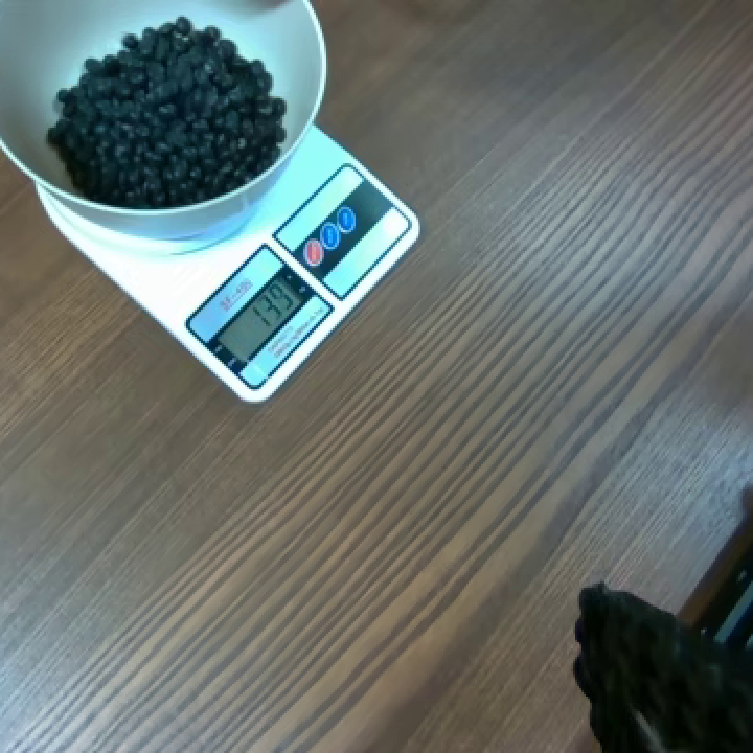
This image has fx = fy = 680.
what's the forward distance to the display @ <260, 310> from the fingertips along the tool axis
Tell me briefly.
It's 28.9 cm.
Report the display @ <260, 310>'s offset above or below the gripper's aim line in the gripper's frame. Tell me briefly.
It's 6.2 cm down.
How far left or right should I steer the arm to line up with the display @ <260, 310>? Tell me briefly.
Roughly 0.9 cm left for the display @ <260, 310>.
